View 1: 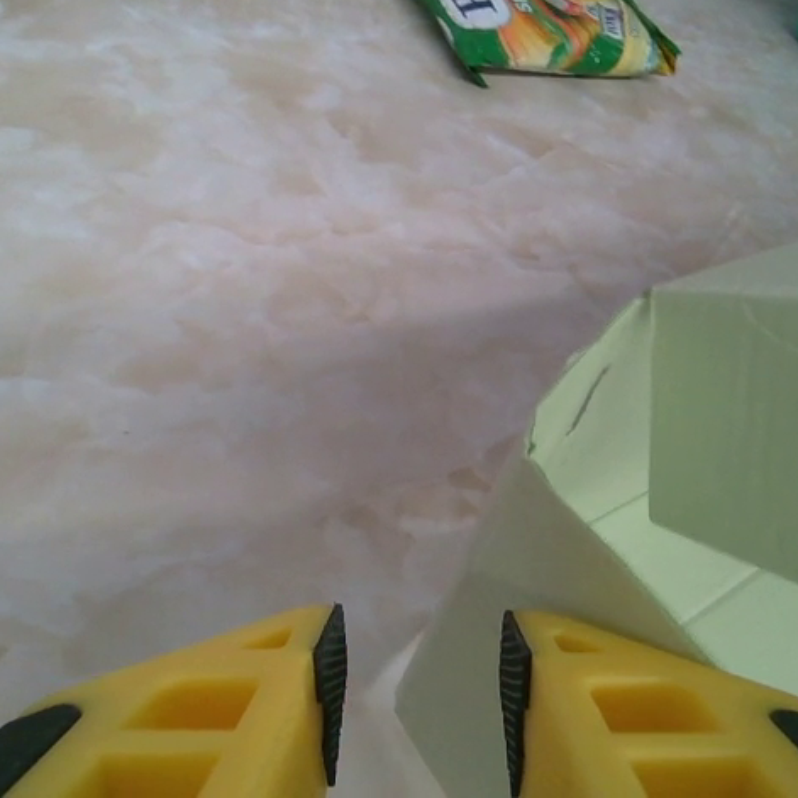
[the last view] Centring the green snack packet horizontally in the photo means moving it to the left.
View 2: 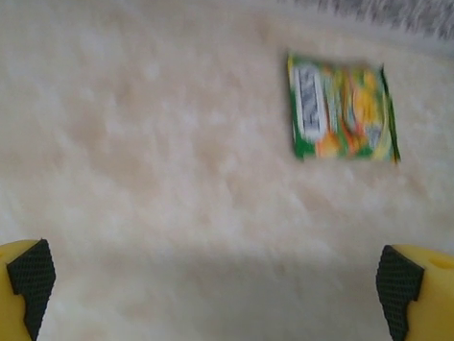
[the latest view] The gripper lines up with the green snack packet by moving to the right.
